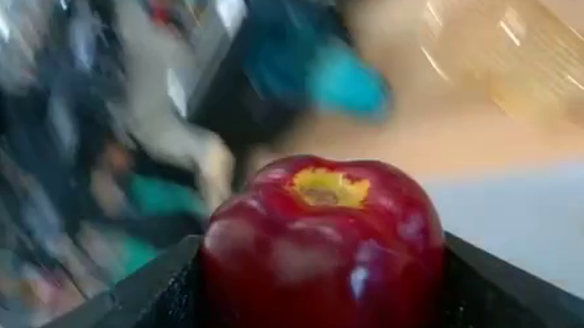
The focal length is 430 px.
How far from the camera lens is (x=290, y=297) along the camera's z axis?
0.077 meters

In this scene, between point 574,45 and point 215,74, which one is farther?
point 215,74

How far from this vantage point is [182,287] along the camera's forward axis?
0.076 m

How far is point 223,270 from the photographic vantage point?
8.4cm

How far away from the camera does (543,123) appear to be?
14.50 inches

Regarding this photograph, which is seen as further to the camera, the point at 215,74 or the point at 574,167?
the point at 215,74

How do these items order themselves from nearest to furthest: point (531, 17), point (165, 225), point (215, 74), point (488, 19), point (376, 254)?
point (376, 254), point (531, 17), point (488, 19), point (215, 74), point (165, 225)

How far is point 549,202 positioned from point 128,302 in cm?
36.2

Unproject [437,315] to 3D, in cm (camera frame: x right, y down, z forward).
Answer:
(3.0, 3.1, 8.8)

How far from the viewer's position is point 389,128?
520 millimetres

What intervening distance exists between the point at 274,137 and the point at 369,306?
60.5cm

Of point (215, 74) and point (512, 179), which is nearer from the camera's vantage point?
point (512, 179)

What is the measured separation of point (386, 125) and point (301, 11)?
0.188 m

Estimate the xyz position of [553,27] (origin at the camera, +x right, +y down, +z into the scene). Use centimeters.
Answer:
(19.1, -10.0, 32.3)

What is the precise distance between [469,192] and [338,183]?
0.349 metres

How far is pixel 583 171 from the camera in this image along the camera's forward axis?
331 millimetres

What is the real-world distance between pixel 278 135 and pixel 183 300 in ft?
1.972

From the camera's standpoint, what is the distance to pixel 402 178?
0.316ft

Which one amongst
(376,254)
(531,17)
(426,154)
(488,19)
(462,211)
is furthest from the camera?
(426,154)

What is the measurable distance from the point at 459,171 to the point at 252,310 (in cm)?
38.2

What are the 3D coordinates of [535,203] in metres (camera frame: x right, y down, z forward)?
(0.197, 0.032, 0.353)

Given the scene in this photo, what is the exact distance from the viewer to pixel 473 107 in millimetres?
429

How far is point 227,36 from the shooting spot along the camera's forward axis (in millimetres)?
546
